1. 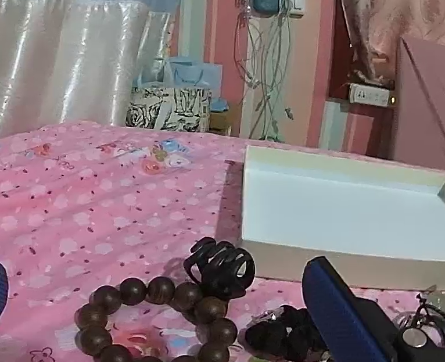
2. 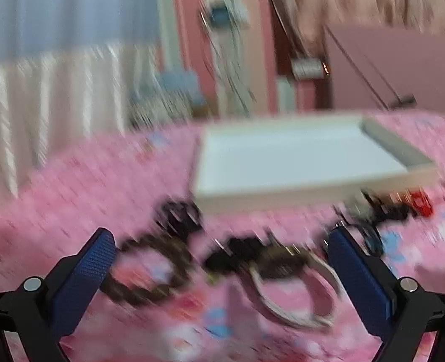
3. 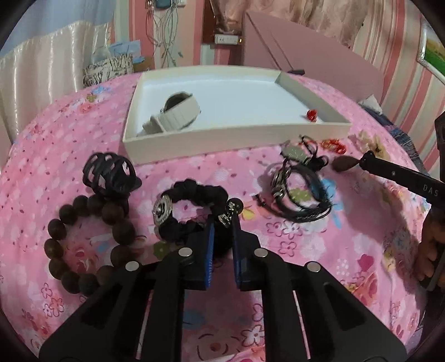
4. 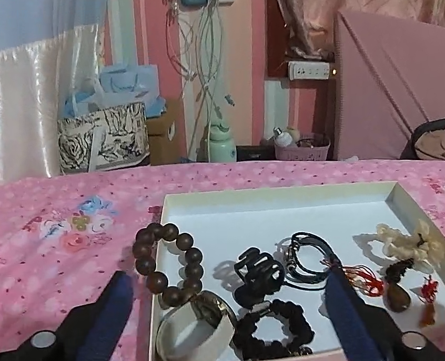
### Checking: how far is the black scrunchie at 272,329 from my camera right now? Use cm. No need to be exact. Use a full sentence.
Relative to the camera, the black scrunchie at 272,329 sits at a depth of 27 cm.

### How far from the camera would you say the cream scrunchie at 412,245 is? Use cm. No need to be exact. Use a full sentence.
Relative to the camera, the cream scrunchie at 412,245 sits at a depth of 31 cm.

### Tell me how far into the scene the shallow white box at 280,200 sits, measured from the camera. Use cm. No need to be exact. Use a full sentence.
Seen from the camera, the shallow white box at 280,200 lies at a depth of 42 cm.

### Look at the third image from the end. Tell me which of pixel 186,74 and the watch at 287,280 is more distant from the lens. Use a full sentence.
Of pixel 186,74 and the watch at 287,280, the more remote from the camera is pixel 186,74.

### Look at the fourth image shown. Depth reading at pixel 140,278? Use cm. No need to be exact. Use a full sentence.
The depth at pixel 140,278 is 33 cm.

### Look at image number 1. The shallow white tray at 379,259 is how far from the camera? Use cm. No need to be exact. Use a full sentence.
The estimated depth of the shallow white tray at 379,259 from the camera is 27 cm.

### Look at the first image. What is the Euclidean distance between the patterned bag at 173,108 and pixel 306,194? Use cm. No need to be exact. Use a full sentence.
The 3D distance between the patterned bag at 173,108 and pixel 306,194 comes to 48 cm.

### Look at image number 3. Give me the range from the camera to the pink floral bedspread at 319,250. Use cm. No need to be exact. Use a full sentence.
The distance from the camera to the pink floral bedspread at 319,250 is 12 cm.

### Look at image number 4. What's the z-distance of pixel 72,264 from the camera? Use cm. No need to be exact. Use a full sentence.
The depth of pixel 72,264 is 33 cm.

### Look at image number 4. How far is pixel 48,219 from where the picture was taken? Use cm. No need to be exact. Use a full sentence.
From where the picture was taken, pixel 48,219 is about 40 cm away.

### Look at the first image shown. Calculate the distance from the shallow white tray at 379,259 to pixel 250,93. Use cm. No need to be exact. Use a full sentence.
From the shallow white tray at 379,259 to pixel 250,93 it is 102 cm.

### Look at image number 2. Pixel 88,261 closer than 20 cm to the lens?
yes

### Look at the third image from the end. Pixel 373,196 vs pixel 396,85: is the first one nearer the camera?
yes

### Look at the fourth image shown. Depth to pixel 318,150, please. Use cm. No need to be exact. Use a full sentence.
Seen from the camera, pixel 318,150 lies at a depth of 111 cm.

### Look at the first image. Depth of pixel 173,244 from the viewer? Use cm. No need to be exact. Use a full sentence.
Pixel 173,244 has a depth from the camera of 31 cm.

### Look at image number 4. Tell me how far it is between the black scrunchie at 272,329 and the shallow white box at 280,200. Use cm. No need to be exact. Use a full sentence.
Going straight from the black scrunchie at 272,329 to the shallow white box at 280,200 covers 19 cm.

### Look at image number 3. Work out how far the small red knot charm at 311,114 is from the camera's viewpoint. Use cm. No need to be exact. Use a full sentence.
The estimated depth of the small red knot charm at 311,114 from the camera is 25 cm.

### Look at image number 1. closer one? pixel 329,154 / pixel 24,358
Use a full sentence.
Of pixel 329,154 and pixel 24,358, nearest the camera position is pixel 24,358.

